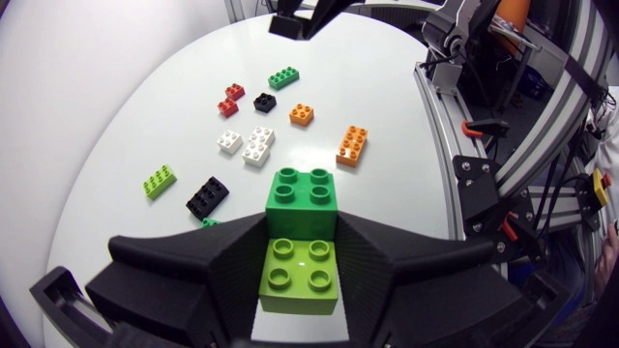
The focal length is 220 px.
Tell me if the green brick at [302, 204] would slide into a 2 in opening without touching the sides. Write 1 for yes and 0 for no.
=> 1
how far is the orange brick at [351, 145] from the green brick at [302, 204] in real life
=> It comes to 9.5 in.
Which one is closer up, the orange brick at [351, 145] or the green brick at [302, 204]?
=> The green brick, by the look of it.
